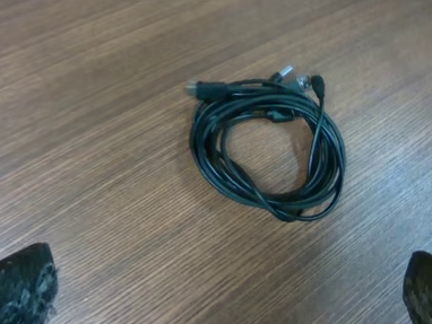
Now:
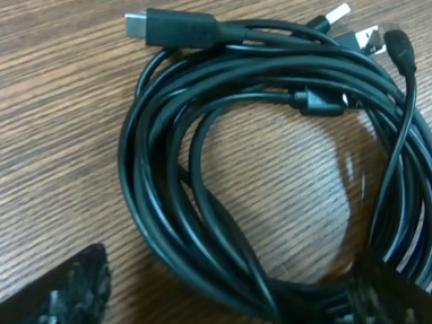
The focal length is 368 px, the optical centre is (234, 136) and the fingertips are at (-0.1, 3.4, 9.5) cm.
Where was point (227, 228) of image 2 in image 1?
[240, 172]
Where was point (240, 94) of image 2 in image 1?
[240, 116]
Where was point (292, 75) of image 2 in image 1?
[264, 104]
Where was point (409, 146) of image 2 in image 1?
[323, 130]
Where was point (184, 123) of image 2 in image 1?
[216, 131]
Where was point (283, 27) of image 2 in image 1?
[258, 81]
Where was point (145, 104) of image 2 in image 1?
[198, 125]
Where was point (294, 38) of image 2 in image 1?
[264, 87]
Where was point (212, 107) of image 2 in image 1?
[228, 123]
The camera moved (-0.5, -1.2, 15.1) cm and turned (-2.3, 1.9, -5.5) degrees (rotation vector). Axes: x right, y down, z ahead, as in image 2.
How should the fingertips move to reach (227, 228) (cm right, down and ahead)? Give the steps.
Same point in image 1: (240, 172)
Lens distortion: small
With the camera's turn undone = (240, 172) rotated by (2.3, -1.9, 5.5) degrees = (225, 157)
Shift in y = 157 - 228 = -71 px
Pixels from centre = 157 - 136 = 21 px
Depth = (focal length * move down - pixels from centre * move ahead) / shift = (368 * (-1.2) - 21 * 15.1) / (-71) = (-441.6 - 317.1) / (-71) = -758.7 / (-71) = 10.7 cm
Right of the camera = (x - centre x) * depth / focal length = (227 - 234) * 10.7 / 368 = -0.2 cm
Down from the camera = (y - centre y) * depth / focal length = (228 - 136) * 10.7 / 368 = 2.7 cm
Offset = (right, down, depth) - fingertips = (-0.2, 2.7, 10.7) - (-0.1, 3.4, 9.5) = (-0.1, -0.7, 1.2) cm
Is that point where the fingertips would close? maybe
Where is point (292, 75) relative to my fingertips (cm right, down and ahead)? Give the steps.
Same point in image 1: (264, 104)
Lens distortion: small
With the camera's turn undone = (264, 104) rotated by (2.3, -1.9, 5.5) degrees = (256, 92)
Shift in x = 256 - 292 = -36 px
Pixels from centre = 256 - 234 = 22 px
Depth = (focal length * move right - pixels from centre * move ahead) / shift = (368 * (-0.5) - 22 * 15.1) / (-36) = (-184 - 332.2) / (-36) = -516.2 / (-36) = 14.3 cm
Right of the camera = (x - centre x) * depth / focal length = (292 - 234) * 14.3 / 368 = 2.3 cm
Down from the camera = (y - centre y) * depth / focal length = (75 - 136) * 14.3 / 368 = -2.4 cm
Offset = (right, down, depth) - fingertips = (2.3, -2.4, 14.3) - (-0.1, 3.4, 9.5) = (2.4, -5.8, 4.8) cm
Is that point where the fingertips would close? no
